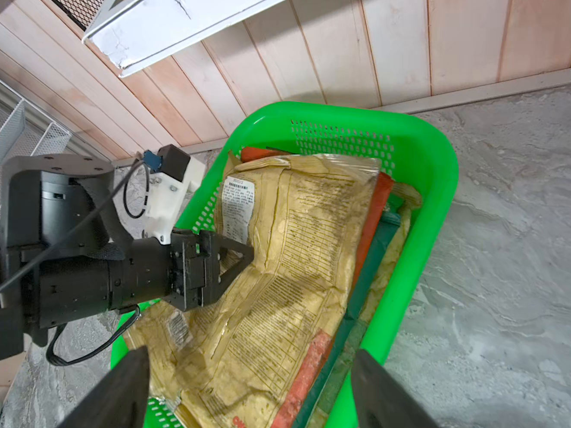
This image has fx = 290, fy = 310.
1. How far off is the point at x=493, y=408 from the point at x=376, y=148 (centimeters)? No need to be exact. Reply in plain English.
The straight-line distance between the point at x=376, y=148 and the point at x=493, y=408 is 23 cm.
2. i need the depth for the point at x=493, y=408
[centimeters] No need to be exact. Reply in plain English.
The depth of the point at x=493, y=408 is 27 cm.
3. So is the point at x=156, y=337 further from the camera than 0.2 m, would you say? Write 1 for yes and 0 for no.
1
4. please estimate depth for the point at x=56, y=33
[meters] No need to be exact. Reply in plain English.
The camera sees the point at x=56, y=33 at a depth of 0.45 m.
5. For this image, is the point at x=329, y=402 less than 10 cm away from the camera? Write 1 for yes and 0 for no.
0
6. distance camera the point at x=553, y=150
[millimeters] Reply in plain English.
The camera sees the point at x=553, y=150 at a depth of 324 mm.
